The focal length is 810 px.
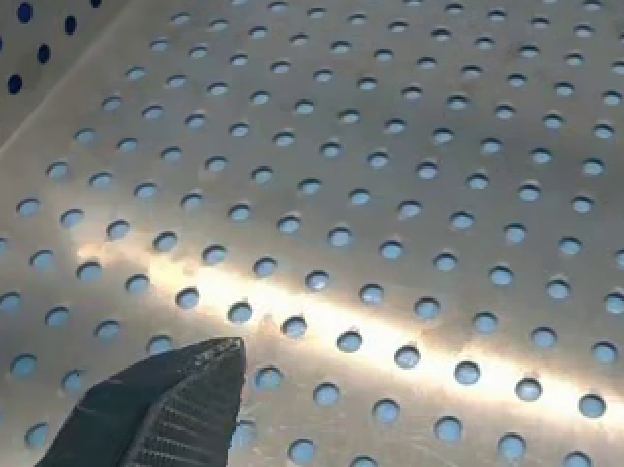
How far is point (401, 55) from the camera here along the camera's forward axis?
29.3 centimetres

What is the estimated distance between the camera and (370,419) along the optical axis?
0.205 metres

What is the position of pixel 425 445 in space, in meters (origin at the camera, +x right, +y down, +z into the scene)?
(0.029, 0.053, 0.198)

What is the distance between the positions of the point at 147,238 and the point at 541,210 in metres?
0.121

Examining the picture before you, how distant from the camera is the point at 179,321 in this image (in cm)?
23.4

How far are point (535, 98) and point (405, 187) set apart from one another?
6.0 cm

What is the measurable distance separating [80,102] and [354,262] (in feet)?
0.398

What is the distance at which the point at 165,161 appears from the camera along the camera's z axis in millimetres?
275

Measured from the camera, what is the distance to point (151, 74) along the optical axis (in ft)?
0.996

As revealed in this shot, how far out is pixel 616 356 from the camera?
0.206 m

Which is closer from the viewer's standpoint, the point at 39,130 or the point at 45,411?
the point at 45,411

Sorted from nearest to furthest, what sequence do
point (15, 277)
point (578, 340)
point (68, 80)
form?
point (578, 340) < point (15, 277) < point (68, 80)

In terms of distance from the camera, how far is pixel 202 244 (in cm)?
25.0

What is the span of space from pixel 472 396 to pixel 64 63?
18.7 centimetres

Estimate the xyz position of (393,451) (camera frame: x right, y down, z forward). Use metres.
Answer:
(0.020, 0.055, 0.199)

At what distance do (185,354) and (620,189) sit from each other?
0.183 m

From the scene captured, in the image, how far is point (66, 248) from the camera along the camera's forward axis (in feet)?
0.844

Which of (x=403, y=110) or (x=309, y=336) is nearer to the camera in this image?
(x=309, y=336)

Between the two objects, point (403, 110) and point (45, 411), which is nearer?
point (45, 411)

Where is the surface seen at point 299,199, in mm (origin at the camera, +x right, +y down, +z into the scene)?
(-3, -10, 256)

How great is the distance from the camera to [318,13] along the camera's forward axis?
31.8cm

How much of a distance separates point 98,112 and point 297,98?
0.069 m

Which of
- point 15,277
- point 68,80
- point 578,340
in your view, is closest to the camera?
point 578,340
